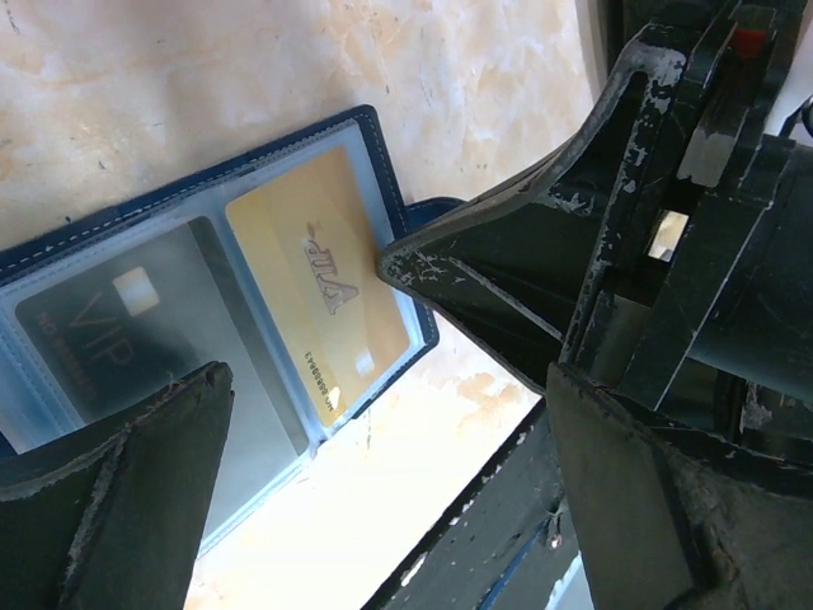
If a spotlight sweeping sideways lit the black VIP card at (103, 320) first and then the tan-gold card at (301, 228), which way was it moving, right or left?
right
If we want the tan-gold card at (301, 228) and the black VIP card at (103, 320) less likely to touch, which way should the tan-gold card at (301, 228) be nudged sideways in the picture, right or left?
right
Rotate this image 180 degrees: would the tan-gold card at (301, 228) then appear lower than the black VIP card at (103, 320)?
yes
